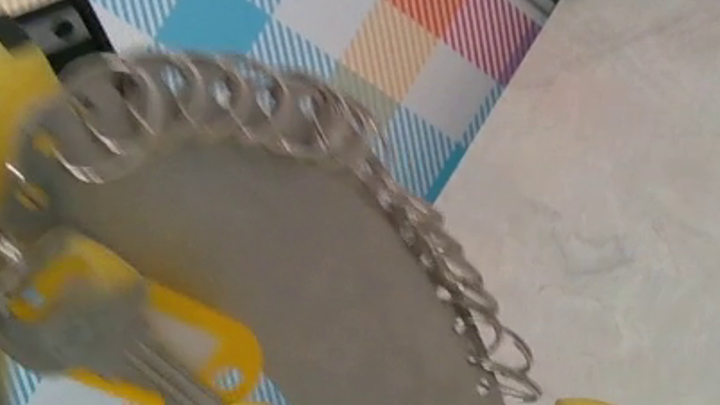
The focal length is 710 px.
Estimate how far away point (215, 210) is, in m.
0.140
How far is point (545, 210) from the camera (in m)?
0.589
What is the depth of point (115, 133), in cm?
12.7
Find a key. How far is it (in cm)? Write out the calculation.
Location: (95, 330)
Edge pixels: (100, 376), (128, 287)
Span in pixels = √((128 - 100)² + (376 - 287)²) = 93 px
True span ≈ 1.7 cm
Depth = focal length · true span / span in pixels = 710 · 1.7 / 93 = 13.0 cm
